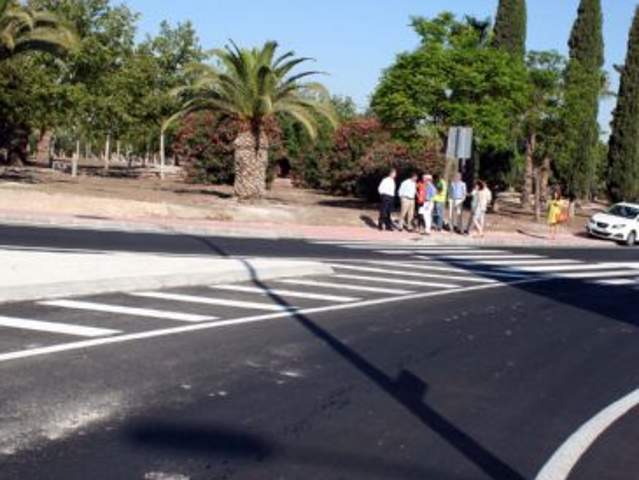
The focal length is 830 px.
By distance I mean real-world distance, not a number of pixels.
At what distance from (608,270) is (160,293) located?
12826 millimetres

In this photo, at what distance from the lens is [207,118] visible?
145 feet

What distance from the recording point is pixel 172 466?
16.0 ft

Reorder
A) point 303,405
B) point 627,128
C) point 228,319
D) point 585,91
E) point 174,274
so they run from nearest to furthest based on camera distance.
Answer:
point 303,405, point 228,319, point 174,274, point 585,91, point 627,128

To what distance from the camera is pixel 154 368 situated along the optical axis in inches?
281

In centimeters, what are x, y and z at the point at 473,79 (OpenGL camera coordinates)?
(620, 645, -3345)

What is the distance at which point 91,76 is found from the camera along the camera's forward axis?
38.0m

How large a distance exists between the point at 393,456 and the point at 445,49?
30.3 m

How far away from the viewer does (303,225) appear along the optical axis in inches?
1078

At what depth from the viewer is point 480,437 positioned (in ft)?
19.5

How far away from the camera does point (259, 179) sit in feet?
102

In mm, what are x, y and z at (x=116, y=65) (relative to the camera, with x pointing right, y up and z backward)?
(-9679, 8307, -39869)

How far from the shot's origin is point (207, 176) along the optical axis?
44355 mm

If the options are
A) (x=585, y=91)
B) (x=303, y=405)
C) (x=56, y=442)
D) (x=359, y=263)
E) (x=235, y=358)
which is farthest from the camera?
(x=585, y=91)

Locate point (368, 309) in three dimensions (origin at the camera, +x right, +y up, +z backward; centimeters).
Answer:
(66, -93, -1118)

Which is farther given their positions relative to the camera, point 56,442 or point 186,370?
point 186,370

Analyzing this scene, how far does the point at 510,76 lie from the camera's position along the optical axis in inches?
1357

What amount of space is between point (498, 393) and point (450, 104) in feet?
92.4

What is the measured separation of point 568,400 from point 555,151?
35.9 m

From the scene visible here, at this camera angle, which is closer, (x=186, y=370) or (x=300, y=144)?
(x=186, y=370)

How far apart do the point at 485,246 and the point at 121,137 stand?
88.0 feet

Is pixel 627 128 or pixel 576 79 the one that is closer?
pixel 576 79

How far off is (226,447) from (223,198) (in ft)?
90.3
